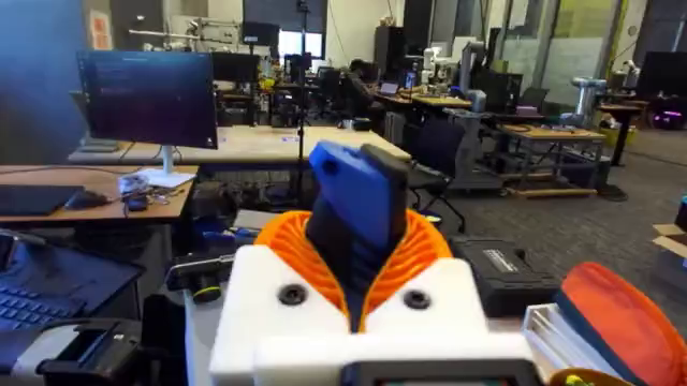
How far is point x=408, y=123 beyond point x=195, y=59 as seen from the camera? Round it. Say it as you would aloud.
Three hundred one centimetres.
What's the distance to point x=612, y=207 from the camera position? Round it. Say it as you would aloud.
Four hundred eight centimetres.
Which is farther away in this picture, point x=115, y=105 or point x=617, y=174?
Point x=617, y=174.
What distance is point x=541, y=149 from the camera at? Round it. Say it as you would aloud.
Four hundred sixty-nine centimetres.
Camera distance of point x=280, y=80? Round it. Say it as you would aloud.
Four hundred sixty-two centimetres.
